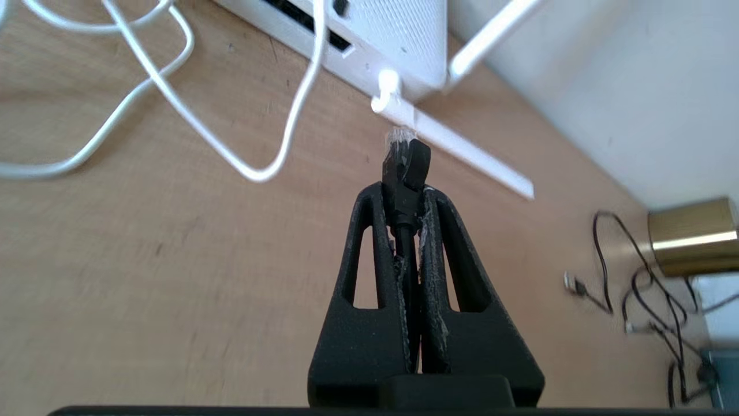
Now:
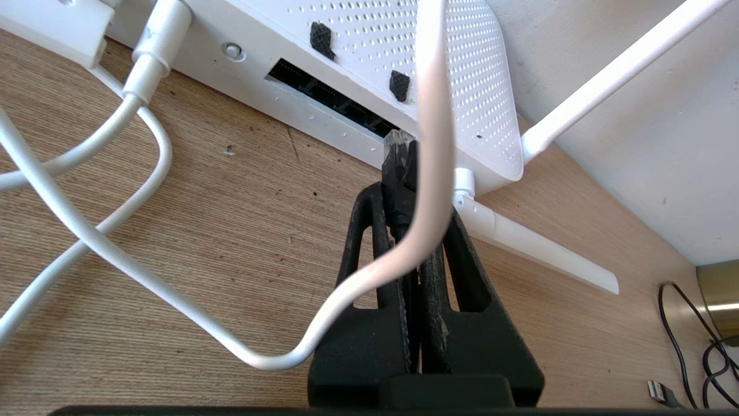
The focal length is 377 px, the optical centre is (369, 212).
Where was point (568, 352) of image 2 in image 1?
[488, 233]
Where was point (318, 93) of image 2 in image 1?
[286, 10]
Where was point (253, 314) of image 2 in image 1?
[244, 144]
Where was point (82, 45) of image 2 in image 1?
out of view
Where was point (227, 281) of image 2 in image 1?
[229, 122]
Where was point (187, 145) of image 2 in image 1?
[203, 39]
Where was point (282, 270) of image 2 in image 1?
[263, 124]
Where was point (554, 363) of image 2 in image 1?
[473, 236]
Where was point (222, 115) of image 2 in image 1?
[225, 24]
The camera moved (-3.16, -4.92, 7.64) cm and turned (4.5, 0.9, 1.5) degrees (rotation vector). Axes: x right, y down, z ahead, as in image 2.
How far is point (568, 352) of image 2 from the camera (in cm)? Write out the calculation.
Match in image 1: (488, 233)
Lens distortion: small
Without the rotation = (488, 233) rotated by (-4.5, -0.9, -1.5) degrees = (483, 260)
Disparity in y = 260 - 352 = -92 px
Pixels from centre = 260 - 212 = 48 px
Depth = (focal length × move down - pixels from centre × move ahead) / disparity = (377 × (-4.92) - 48 × 7.64) / (-92) = (-1854.84 - 366.72) / (-92) = -2221.56 / (-92) = 24.1 cm
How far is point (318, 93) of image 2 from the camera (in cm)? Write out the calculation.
Match in image 1: (286, 10)
Lens distortion: small
Without the rotation = (286, 10) rotated by (-4.5, -0.9, -1.5) degrees = (278, 48)
Disparity in y = 48 - 93 = -45 px
Pixels from centre = 48 - 212 = -164 px
Depth = (focal length × move down - pixels from centre × move ahead) / disparity = (377 × (-4.92) - (-164) × 7.64) / (-45) = (-1854.84 - (-1252.96)) / (-45) = -601.88 / (-45) = 13.4 cm
